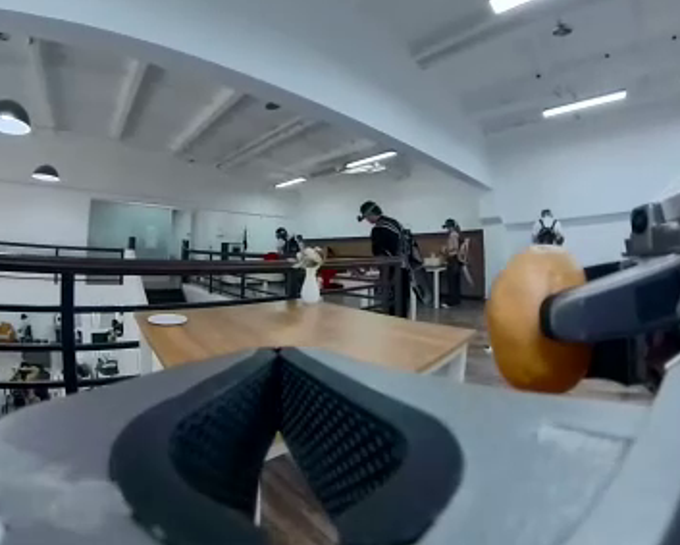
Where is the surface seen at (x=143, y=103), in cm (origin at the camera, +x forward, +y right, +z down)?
(371.9, -338.6, -289.5)

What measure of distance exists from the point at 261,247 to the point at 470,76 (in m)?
5.234

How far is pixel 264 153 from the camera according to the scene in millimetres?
5875

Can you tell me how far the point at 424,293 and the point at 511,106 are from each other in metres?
3.335

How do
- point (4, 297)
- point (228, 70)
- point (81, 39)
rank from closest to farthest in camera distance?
point (81, 39)
point (228, 70)
point (4, 297)

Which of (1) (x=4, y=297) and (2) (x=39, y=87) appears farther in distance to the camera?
(1) (x=4, y=297)

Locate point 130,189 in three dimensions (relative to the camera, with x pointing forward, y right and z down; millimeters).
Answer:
(5094, -4559, -1653)

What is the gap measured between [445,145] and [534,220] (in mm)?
2298

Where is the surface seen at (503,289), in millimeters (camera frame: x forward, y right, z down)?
(189, 106, 14)

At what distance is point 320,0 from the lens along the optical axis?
6.161ft

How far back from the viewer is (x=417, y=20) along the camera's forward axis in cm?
249.0

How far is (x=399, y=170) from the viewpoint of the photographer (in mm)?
5917

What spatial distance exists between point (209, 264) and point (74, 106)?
5207 millimetres

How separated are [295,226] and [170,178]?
3.291 meters

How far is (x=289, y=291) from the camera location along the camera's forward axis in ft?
6.059

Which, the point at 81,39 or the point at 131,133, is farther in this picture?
the point at 131,133

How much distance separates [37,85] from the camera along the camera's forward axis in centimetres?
225.6

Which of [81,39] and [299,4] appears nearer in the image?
[81,39]

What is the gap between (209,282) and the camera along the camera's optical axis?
18.785 feet

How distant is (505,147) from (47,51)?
7.419 metres

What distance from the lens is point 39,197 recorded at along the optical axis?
3768 millimetres

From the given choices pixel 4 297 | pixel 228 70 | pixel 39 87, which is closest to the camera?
pixel 228 70

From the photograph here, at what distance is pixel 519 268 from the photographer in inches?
7.23
